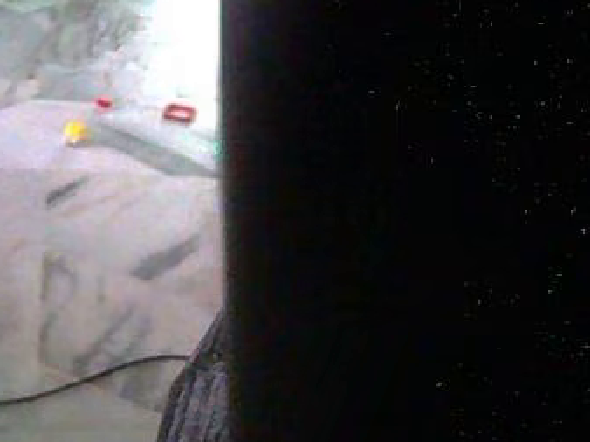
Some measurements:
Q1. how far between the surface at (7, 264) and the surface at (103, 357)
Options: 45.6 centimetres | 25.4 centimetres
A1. 25.4 centimetres

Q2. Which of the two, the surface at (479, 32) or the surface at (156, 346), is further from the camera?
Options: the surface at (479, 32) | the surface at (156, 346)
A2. the surface at (156, 346)

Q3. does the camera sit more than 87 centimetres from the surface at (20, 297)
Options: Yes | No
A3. Yes

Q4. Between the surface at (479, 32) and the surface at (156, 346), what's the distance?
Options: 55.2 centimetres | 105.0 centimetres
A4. 105.0 centimetres

